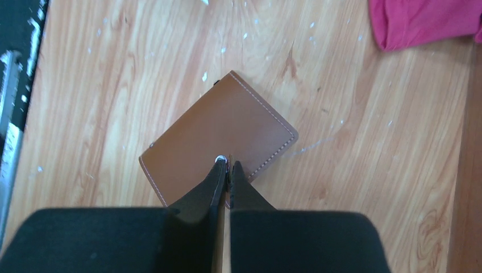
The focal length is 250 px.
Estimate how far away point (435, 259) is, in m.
0.214
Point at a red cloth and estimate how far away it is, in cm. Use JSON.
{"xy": [412, 23], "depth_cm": 18.6}
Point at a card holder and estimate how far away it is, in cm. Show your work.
Position in the image: (231, 124)
Endpoints: (162, 201), (266, 101)
Apparent size = sqrt((266 - 162)**2 + (201 - 101)**2) = 144 px
Physical size ~ 10.3 cm
Depth = focal length * physical size / apparent size = 250 * 10.3 / 144 = 17.9 cm
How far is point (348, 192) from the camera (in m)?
0.209
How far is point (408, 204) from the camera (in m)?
0.210
